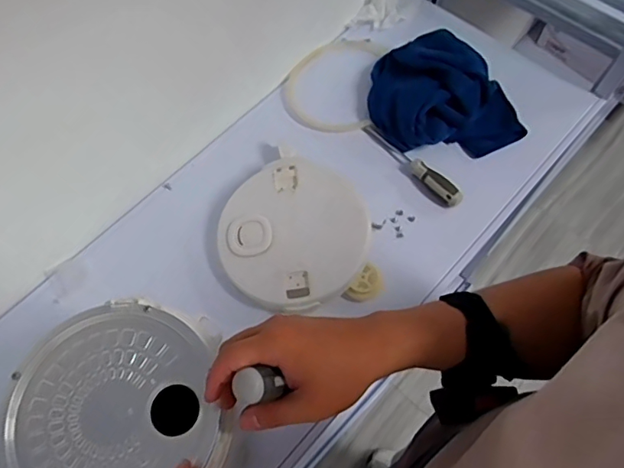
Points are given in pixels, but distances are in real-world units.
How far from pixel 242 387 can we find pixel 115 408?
0.134 meters

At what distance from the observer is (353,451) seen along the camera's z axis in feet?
4.772

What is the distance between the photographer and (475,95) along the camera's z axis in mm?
741

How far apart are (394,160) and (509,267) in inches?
44.58

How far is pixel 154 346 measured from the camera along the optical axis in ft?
1.486

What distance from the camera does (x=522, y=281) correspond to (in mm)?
463

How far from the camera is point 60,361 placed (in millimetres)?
450

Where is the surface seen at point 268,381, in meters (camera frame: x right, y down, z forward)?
(-0.033, 0.111, 0.380)

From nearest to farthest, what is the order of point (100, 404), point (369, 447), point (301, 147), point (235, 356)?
point (235, 356)
point (100, 404)
point (301, 147)
point (369, 447)

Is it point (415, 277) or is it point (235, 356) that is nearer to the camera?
point (235, 356)

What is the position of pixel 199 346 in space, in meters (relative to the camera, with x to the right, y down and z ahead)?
(-0.100, 0.100, 0.450)

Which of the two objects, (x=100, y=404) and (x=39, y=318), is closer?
(x=100, y=404)

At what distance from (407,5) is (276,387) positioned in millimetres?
774

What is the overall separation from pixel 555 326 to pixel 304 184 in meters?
0.379

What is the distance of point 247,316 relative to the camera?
0.657 metres

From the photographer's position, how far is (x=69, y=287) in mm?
670

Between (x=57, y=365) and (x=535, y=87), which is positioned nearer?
(x=57, y=365)

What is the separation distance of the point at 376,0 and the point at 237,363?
0.747 meters

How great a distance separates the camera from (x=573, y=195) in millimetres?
1821

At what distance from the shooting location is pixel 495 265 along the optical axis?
175.6 centimetres

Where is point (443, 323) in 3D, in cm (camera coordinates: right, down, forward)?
(10.7, 7.3, 41.9)

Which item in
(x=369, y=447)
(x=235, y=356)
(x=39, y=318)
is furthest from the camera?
(x=369, y=447)

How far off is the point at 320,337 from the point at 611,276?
9.63 inches
